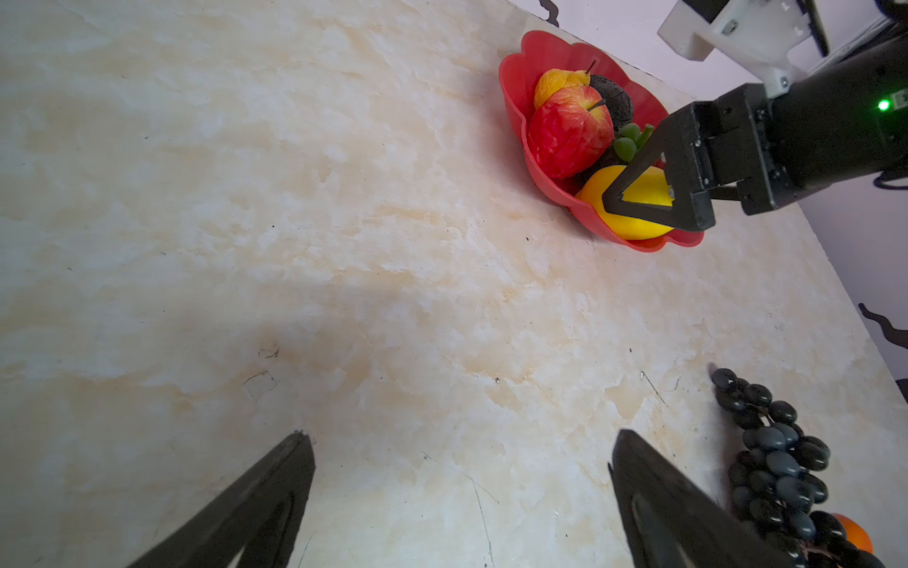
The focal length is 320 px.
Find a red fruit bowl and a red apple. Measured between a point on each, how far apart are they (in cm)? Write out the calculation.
Red fruit bowl: at (546, 52), depth ≈ 33.4 cm
Red apple: at (572, 133), depth ≈ 27.2 cm
Offset in the image plane ≈ 10.6 cm
Depth offset = 33.4 - 27.2 = 6.2 cm
Distance = √(offset in the image plane² + depth offset²) = √(10.6² + 6.2²) = 12.3 cm
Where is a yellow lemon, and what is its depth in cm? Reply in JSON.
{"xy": [648, 190], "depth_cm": 24.5}
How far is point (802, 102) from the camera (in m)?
0.169
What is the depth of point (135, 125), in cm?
18.9
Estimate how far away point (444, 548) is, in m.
0.171
